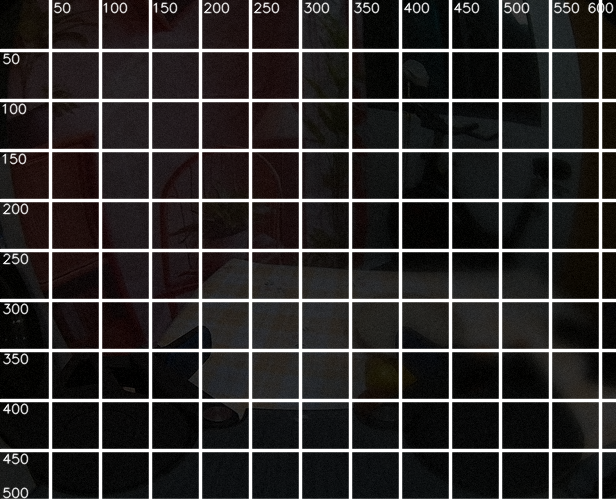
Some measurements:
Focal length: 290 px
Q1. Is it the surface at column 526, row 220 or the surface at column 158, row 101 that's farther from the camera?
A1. the surface at column 526, row 220

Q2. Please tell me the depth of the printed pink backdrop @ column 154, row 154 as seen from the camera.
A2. about 0.578 meters

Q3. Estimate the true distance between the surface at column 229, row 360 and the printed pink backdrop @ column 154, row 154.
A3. about 0.487 meters

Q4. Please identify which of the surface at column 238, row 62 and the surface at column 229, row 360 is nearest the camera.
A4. the surface at column 229, row 360

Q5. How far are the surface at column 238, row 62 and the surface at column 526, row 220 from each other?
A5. about 1.304 meters

